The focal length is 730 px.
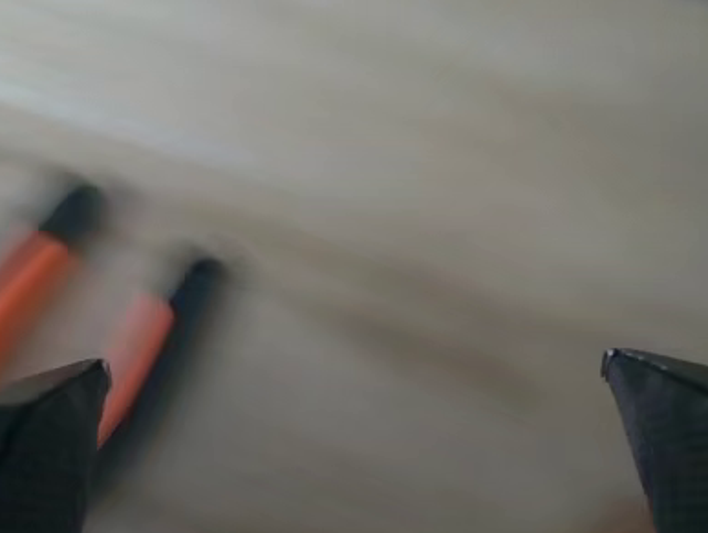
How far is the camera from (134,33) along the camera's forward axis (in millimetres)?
216

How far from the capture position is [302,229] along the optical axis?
197 millimetres

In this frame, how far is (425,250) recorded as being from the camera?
0.198 metres

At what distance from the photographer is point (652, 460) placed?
0.313 ft

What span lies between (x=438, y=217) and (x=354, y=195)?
0.024 meters

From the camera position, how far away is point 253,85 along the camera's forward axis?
0.698 feet

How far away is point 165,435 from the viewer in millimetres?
173

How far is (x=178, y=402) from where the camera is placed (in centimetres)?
17.6

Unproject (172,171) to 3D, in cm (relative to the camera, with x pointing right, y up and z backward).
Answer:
(-5.1, 2.7, -20.0)

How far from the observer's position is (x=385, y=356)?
0.186 metres

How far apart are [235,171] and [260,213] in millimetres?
15

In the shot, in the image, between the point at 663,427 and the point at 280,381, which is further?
the point at 280,381

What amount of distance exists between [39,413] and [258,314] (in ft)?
0.368

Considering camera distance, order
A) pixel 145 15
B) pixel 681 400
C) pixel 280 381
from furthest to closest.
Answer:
pixel 145 15, pixel 280 381, pixel 681 400

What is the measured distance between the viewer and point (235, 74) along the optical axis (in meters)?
0.214

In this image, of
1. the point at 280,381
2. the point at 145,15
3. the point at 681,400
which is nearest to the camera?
the point at 681,400

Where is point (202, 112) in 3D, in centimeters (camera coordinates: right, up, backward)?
(-4.4, 4.4, -20.8)

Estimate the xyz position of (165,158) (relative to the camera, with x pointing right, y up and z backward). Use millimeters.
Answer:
(-53, 30, -202)

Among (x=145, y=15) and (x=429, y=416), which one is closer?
(x=429, y=416)

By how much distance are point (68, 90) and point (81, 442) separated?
0.485 feet

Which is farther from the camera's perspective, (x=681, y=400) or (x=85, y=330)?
(x=85, y=330)

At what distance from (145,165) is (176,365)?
0.059 meters

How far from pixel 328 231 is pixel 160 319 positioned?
0.051 metres
